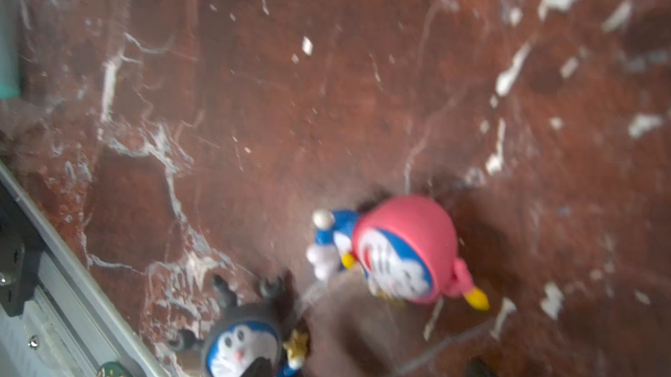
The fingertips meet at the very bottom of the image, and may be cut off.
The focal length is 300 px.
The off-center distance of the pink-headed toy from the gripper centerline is 0.010 m right.
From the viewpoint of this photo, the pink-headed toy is 0.075 m away.
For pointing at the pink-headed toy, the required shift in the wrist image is up.
